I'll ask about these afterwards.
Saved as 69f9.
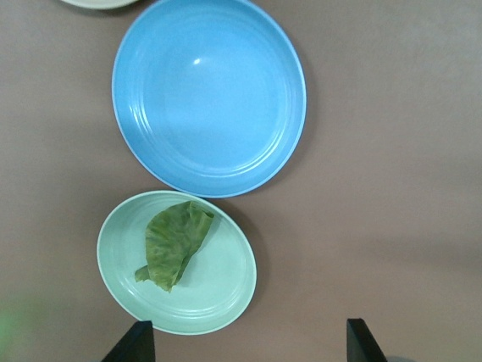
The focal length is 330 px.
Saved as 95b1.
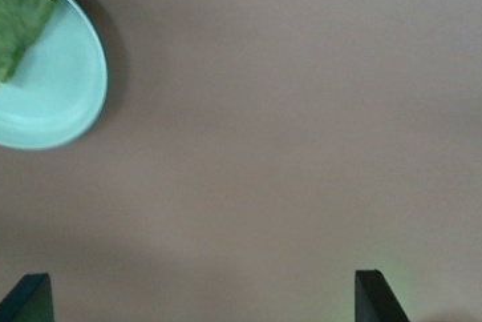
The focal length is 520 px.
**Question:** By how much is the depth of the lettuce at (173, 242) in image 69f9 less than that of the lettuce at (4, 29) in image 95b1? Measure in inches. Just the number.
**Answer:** 3.3

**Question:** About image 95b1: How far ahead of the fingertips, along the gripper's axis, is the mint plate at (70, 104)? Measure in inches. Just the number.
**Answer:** 13.8

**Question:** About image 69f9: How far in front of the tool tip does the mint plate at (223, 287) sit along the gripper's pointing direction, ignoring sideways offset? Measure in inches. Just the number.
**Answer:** 9.6

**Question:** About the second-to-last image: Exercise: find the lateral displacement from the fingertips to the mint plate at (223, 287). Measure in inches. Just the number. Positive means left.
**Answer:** +2.0

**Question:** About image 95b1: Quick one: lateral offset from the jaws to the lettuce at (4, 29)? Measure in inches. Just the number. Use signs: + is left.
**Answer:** +7.9

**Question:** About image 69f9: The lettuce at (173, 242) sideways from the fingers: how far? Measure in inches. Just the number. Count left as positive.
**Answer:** +4.1

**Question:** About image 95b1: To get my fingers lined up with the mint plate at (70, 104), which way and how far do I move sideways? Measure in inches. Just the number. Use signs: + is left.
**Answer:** +6.0

